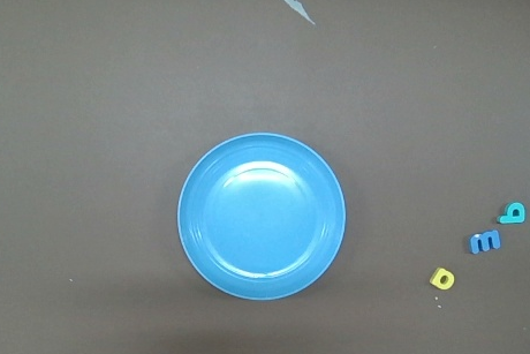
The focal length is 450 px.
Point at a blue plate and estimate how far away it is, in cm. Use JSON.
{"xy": [262, 204], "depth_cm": 54.3}
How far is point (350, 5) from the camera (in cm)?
52.5
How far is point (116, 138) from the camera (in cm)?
53.7
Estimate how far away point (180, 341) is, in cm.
56.6
